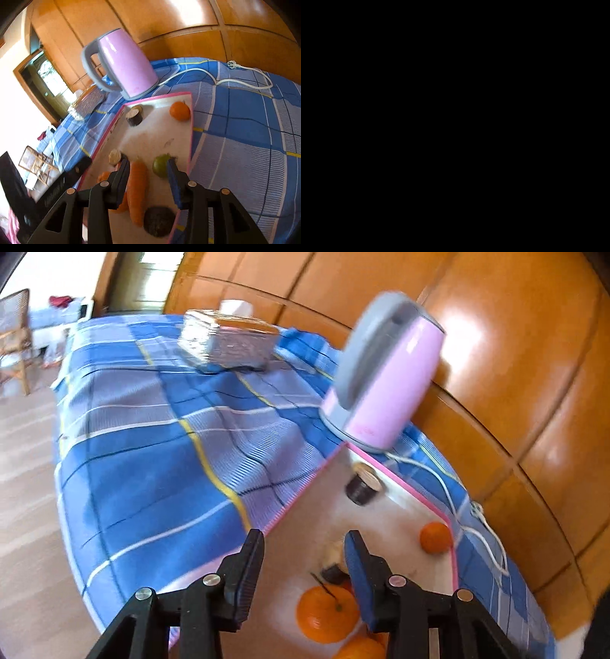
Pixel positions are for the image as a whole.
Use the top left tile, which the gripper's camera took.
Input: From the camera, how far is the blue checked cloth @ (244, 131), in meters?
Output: ~0.15 meters
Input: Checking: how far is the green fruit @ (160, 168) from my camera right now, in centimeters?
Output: ~15 centimeters
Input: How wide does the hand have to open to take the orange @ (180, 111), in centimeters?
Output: ~4 centimeters
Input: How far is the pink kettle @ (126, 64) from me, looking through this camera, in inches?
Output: ~11 inches
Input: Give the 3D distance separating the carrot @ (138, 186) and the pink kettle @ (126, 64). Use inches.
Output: ~12 inches
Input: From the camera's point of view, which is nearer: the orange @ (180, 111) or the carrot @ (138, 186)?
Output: The carrot
